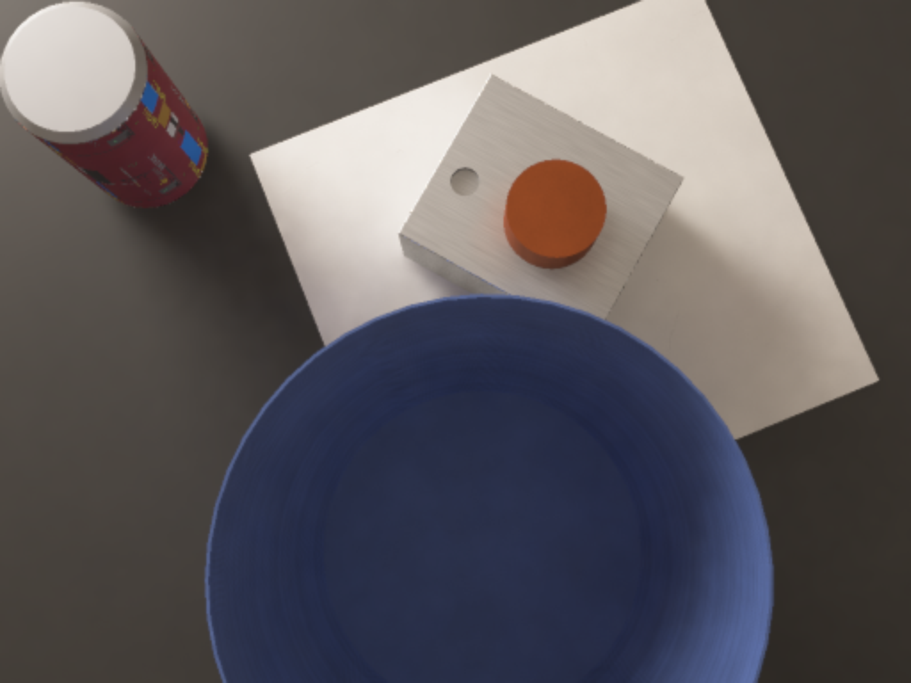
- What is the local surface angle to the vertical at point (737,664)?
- 6 degrees.
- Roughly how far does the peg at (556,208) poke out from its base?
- 28 mm.
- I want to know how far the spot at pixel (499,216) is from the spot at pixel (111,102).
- 189 mm.
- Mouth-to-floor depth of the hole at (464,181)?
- 4 mm.
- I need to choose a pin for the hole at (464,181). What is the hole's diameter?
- 15 mm.
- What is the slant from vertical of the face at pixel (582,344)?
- 9 degrees.
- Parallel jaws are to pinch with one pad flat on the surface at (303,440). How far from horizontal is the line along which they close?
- 12 degrees.
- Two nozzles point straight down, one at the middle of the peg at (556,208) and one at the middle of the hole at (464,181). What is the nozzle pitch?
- 48 mm.
